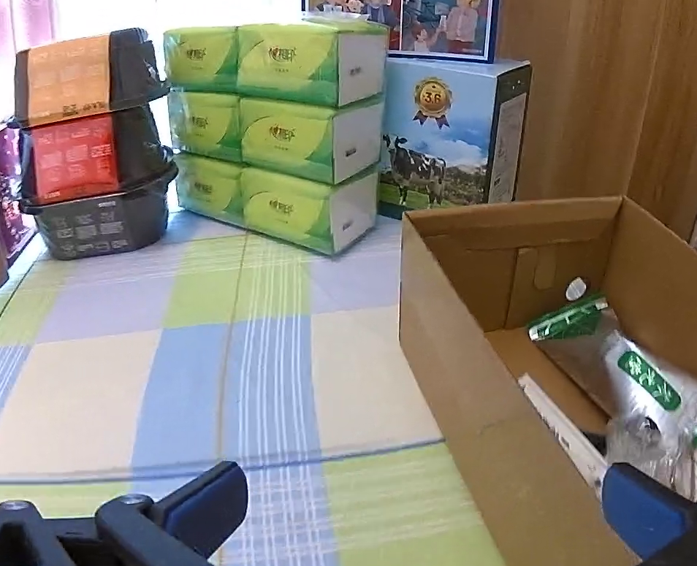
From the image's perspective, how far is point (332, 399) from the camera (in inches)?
16.69

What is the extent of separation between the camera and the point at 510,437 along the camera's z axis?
0.856ft

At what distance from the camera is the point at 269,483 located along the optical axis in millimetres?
358

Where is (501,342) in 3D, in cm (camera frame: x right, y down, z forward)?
(13.6, 5.2, 47.2)

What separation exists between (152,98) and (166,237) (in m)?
0.176

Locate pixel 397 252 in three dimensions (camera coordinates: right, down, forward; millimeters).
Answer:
(55, -35, 610)

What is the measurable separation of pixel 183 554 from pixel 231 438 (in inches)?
13.05

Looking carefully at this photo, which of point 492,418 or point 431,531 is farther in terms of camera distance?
point 431,531

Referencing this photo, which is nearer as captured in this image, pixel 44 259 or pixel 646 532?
pixel 646 532

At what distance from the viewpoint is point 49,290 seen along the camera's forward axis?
1.849ft

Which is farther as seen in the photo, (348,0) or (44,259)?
(44,259)

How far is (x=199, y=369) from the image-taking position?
45.5 cm

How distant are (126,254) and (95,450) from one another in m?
0.300

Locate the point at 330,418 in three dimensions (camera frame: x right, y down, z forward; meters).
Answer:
(-0.015, 0.103, 0.408)

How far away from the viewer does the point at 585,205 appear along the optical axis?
0.428 m

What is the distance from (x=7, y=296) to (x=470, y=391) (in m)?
0.544

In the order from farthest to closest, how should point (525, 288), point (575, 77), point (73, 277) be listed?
point (575, 77), point (73, 277), point (525, 288)

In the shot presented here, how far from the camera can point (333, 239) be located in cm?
58.4

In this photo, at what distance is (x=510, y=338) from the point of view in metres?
0.477

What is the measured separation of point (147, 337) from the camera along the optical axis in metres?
0.493

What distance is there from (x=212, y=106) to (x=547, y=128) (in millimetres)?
476

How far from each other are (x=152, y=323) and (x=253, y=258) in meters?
0.145

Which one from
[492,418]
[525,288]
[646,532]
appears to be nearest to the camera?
[646,532]
